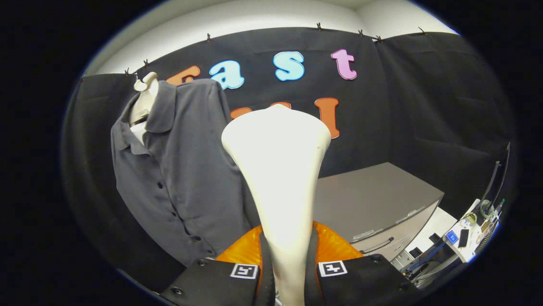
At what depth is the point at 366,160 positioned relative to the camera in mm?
1114

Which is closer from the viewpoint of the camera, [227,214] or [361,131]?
[227,214]

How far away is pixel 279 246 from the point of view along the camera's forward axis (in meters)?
0.098

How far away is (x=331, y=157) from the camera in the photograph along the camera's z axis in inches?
43.66

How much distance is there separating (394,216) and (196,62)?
137.2cm

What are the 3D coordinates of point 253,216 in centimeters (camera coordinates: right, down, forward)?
(-5.2, 19.4, 39.0)

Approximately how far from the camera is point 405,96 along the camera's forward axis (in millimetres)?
778

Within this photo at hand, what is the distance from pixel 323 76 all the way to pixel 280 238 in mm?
1110

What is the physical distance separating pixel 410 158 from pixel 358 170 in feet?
2.501

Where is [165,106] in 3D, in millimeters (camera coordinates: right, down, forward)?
(-247, -123, 288)

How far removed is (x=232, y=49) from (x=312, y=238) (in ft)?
3.884

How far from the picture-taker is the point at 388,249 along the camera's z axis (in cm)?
20.6

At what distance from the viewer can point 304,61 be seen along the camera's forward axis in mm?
879

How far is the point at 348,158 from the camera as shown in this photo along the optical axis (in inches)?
43.75

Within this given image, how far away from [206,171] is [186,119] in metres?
0.145

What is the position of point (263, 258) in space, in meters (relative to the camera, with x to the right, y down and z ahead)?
(-0.007, 0.073, 0.076)

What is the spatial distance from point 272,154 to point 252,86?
37.57 inches

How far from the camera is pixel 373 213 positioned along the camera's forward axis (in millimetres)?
327

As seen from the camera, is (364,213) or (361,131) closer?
(364,213)

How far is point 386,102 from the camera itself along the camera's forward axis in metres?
0.949

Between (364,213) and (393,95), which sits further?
(393,95)

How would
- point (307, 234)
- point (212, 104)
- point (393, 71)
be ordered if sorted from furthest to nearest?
1. point (393, 71)
2. point (212, 104)
3. point (307, 234)

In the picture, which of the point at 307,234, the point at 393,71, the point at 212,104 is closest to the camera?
the point at 307,234
